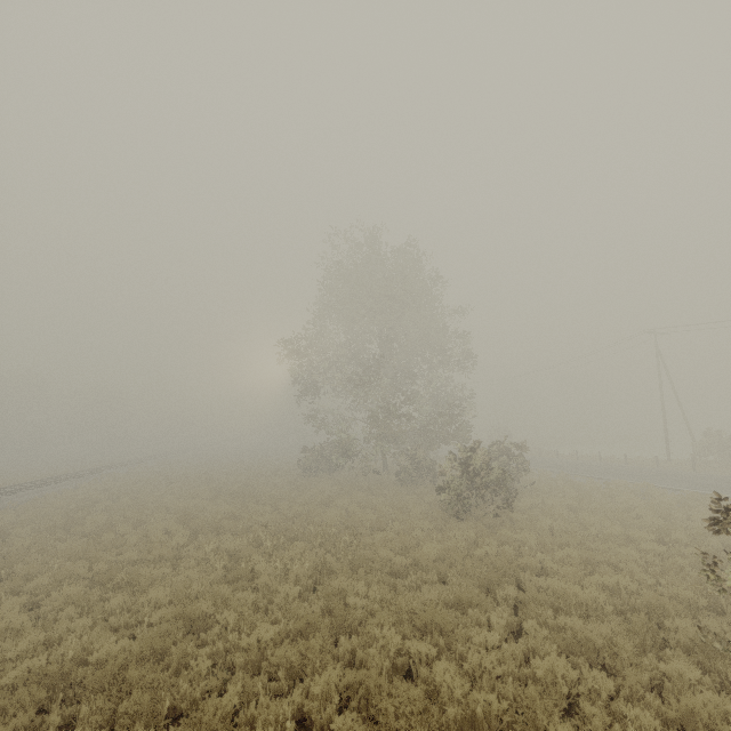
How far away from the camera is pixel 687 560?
9.91 meters

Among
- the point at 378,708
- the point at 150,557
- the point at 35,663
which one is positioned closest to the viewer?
the point at 378,708

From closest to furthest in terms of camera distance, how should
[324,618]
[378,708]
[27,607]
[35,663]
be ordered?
[378,708]
[35,663]
[324,618]
[27,607]

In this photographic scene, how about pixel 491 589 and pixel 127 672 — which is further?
pixel 491 589

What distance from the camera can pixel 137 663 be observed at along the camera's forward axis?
6344mm

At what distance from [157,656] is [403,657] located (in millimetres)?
4396

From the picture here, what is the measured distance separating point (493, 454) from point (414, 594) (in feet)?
46.4

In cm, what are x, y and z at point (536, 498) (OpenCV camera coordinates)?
(826, 644, 1769)

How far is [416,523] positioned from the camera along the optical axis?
13.7m

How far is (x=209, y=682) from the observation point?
5.79 metres

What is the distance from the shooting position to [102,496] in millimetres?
22203

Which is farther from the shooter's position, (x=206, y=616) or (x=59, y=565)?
(x=59, y=565)

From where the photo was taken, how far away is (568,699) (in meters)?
5.69

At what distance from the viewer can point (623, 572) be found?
9289 mm

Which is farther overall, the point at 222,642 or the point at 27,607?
the point at 27,607

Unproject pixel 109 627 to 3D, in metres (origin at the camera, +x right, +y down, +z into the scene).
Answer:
(-5.51, 5.64, 7.86)

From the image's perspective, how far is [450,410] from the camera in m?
27.9

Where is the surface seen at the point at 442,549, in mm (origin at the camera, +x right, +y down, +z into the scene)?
(2315, 5540, 10977)

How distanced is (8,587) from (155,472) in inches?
1093

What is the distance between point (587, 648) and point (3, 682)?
9703mm
